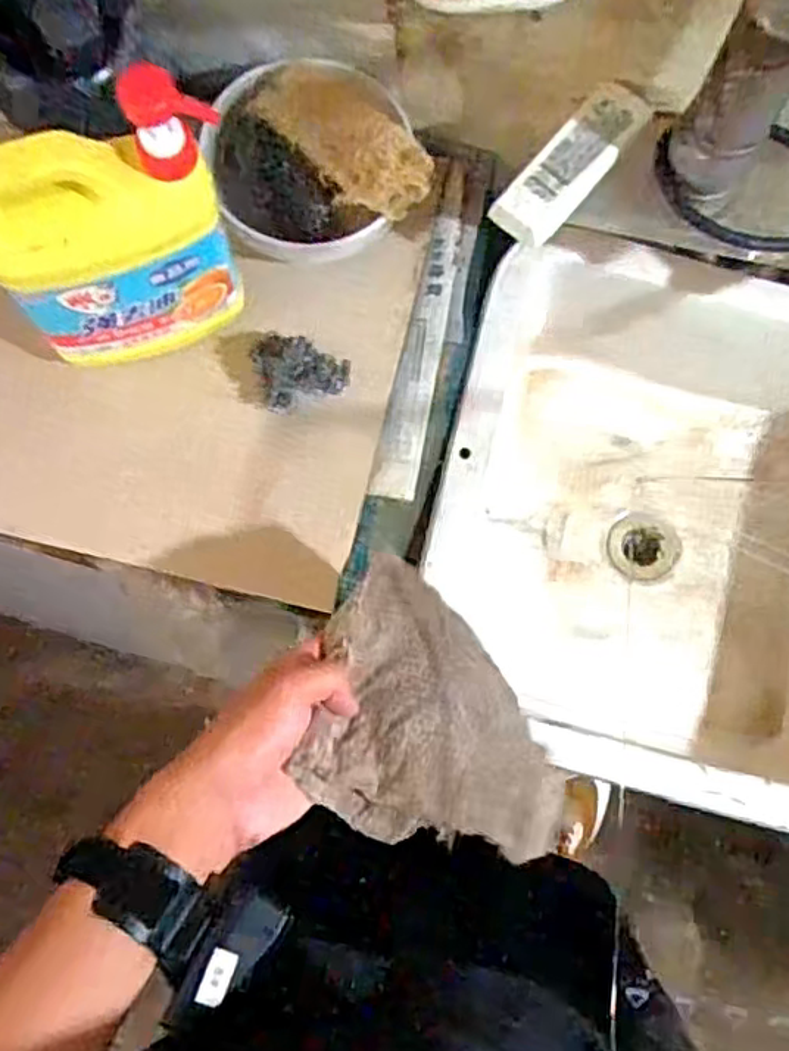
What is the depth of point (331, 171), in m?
0.586
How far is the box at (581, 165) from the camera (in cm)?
59.6
